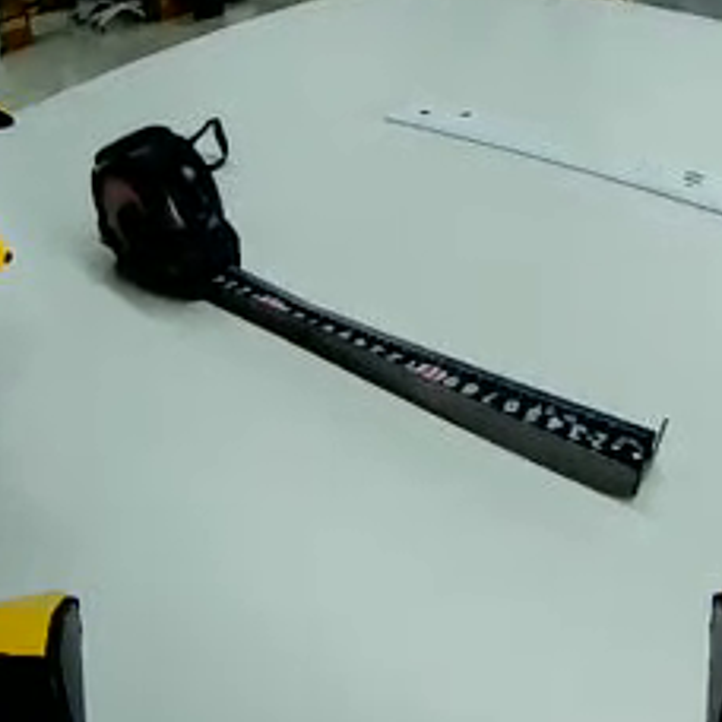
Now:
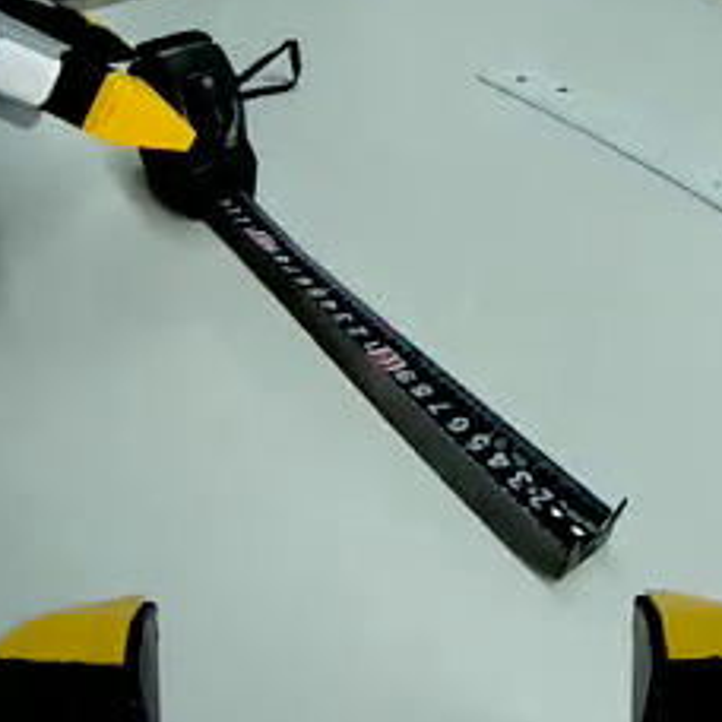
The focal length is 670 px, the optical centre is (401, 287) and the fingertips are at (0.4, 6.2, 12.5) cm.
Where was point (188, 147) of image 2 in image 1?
[178, 236]
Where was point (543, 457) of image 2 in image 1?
[588, 410]
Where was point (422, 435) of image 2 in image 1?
[486, 423]
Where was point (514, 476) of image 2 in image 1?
[572, 431]
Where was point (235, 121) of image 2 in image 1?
[215, 204]
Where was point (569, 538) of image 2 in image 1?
[633, 462]
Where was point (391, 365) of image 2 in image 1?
[435, 376]
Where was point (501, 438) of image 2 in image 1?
[549, 406]
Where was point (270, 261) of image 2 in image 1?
[289, 319]
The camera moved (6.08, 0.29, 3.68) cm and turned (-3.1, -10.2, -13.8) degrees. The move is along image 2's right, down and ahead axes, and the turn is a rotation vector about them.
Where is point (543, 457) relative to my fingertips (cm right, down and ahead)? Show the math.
In image 1: (588, 410)
Lens distortion: small
Without the rotation = (588, 410) rotated by (3.1, 10.2, 13.8) degrees = (687, 438)
Parallax in x = 687 - 543 = 144 px
Pixels from centre = 687 - 401 = 286 px
Depth = (focal length * move right - pixels from centre * move ahead) / parallax = (670 * 6.08 - 286 * 3.68) / 144 = (4073.6 - 1052.48) / 144 = 3021.12 / 144 = 21.0 cm
Right of the camera ≈ 4.6 cm
Down from the camera ≈ 5.5 cm
Offset = (right, down, depth) - fingertips = (4.6, 5.5, 21.0) - (0.4, 6.2, 12.5) = (4.2, -0.7, 8.5) cm
Would the fingertips close on that exact spot? no
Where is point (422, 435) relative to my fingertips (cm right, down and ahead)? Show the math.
In image 1: (486, 423)
Lens distortion: small
Without the rotation = (486, 423) rotated by (3.1, 10.2, 13.8) degrees = (577, 421)
Parallax in x = 577 - 422 = 155 px
Pixels from centre = 577 - 401 = 176 px
Depth = (focal length * move right - pixels from centre * move ahead) / parallax = (670 * 6.08 - 176 * 3.68) / 155 = (4073.6 - 647.68) / 155 = 3425.92 / 155 = 22.1 cm
Right of the camera = (x - centre x) * depth / focal length = (422 - 401) * 22.1 / 670 = 0.7 cm
Down from the camera = (y - centre y) * depth / focal length = (435 - 287) * 22.1 / 670 = 4.9 cm
Offset = (right, down, depth) - fingertips = (0.7, 4.9, 22.1) - (0.4, 6.2, 12.5) = (0.3, -1.3, 9.6) cm
Would the fingertips close on that exact spot? no
